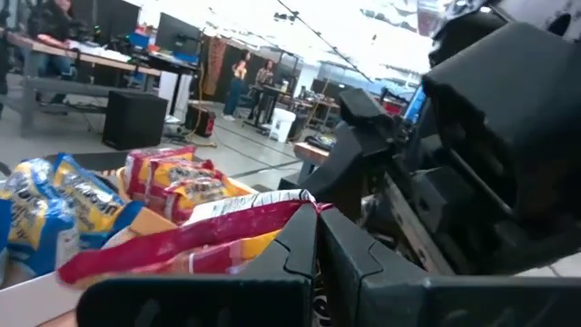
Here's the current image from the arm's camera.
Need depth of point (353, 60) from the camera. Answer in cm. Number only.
516.0
